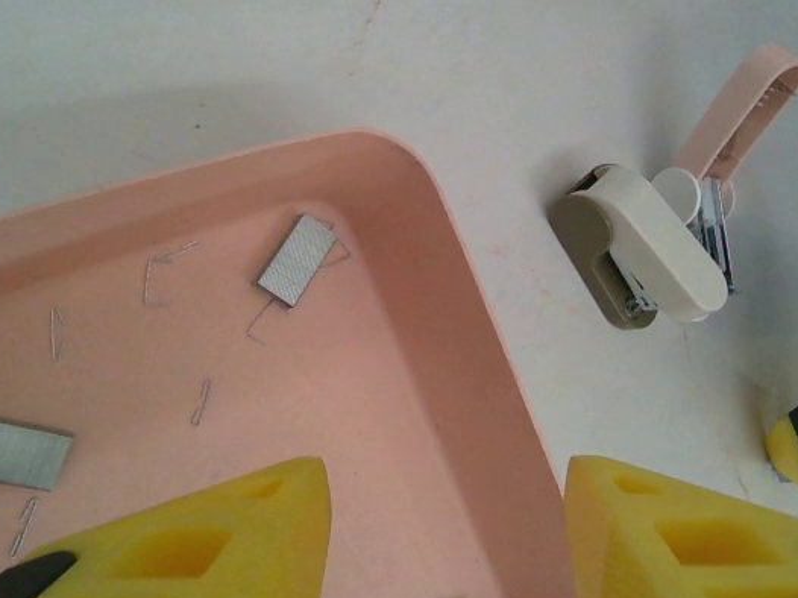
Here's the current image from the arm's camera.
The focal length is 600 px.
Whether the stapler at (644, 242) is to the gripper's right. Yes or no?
yes

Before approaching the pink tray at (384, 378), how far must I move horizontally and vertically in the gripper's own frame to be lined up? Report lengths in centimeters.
Go 1.9 centimeters left and 4.0 centimeters down.

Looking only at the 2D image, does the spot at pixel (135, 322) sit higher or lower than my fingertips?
The spot at pixel (135, 322) is higher in the 2D image.

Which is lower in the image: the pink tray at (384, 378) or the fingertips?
The fingertips are lower in the image.

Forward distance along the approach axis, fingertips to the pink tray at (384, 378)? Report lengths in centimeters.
Something like 8.2 centimeters.

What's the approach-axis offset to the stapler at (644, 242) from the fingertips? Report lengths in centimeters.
12.3 centimeters in the pointing direction.

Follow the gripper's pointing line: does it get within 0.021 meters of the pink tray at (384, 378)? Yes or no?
no

